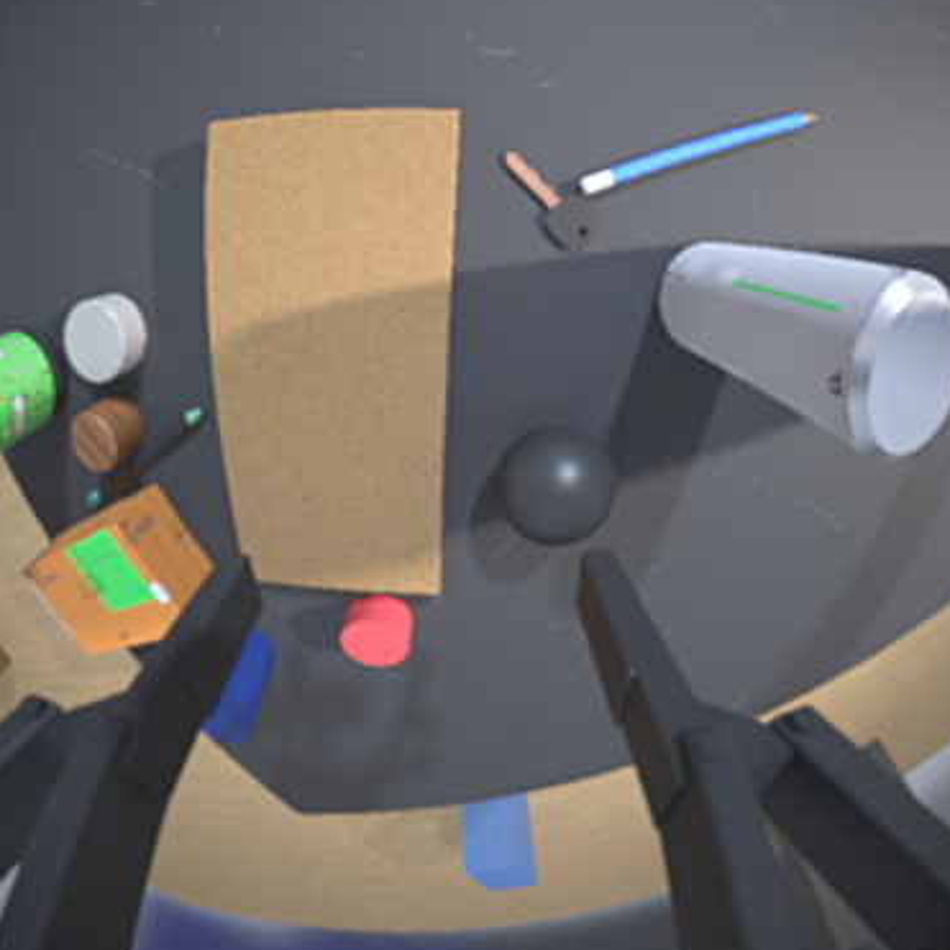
alignment offset from the gripper axis to the cylinder at (377,631):
35 mm left; 128 mm down
the cylinder at (377,631) z distance from camera:
254 mm
required lateral move for the can at (823,339):
right
tool-frame up/down offset to the key:
86 mm up
lateral correction for the pen at (144,454):
left
